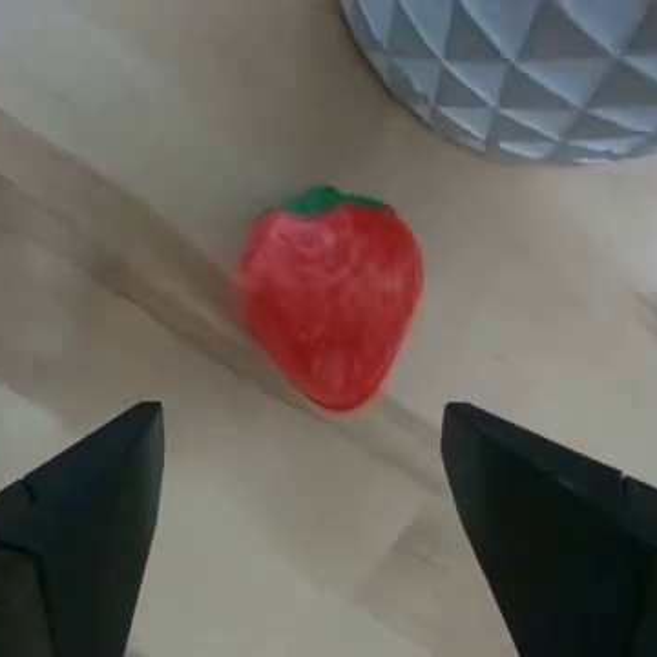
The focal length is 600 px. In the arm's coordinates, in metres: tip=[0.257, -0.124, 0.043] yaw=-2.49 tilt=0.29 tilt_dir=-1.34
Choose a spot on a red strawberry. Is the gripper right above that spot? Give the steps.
Red strawberry: pixel (331, 318)
Spot straight below the gripper: (276, 375)
Gap right in the picture ≈ 0.007 m
Gap up in the picture ≈ 0.019 m
Picture right, in the arm's axes = (cos(yaw), sin(yaw)) = (cos(-2.49), sin(-2.49)) = (-0.795, -0.606)
Picture up, in the arm's axes = (-sin(yaw), cos(yaw)) = (0.606, -0.795)
Move = gap right × picture right + gap up × picture up = 0.007 × (-0.795, -0.606) + 0.019 × (0.606, -0.795) = (0.006, -0.019) m
Target = tip + move = (0.257, -0.124) + (0.006, -0.019) = (0.263, -0.143) m
Length of the move = √(0.006² + (-0.019)²) = 0.01992 m
Lined up (within 0.02 m)? 0.01992 < 0.02, so yes
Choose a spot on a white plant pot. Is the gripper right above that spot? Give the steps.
White plant pot: pixel (595, 64)
Spot straight below the gripper: (276, 375)
Gap right in the picture ≈ 0.045 m
Gap up in the picture ≈ 0.064 m
Picture right, in the arm's axes = (cos(yaw), sin(yaw)) = (cos(-2.49), sin(-2.49)) = (-0.795, -0.606)
Picture up, in the arm's axes = (-sin(yaw), cos(yaw)) = (0.606, -0.795)
Move = gap right × picture right + gap up × picture up = 0.045 × (-0.795, -0.606) + 0.064 × (0.606, -0.795) = (0.003, -0.078) m
Target = tip + move = (0.257, -0.124) + (0.003, -0.078) = (0.260, -0.202) m
Length of the move = √(0.003² + (-0.078)²) = 0.078 m
Lined up (within 0.02 m)? 0.078 ≥ 0.02, so no
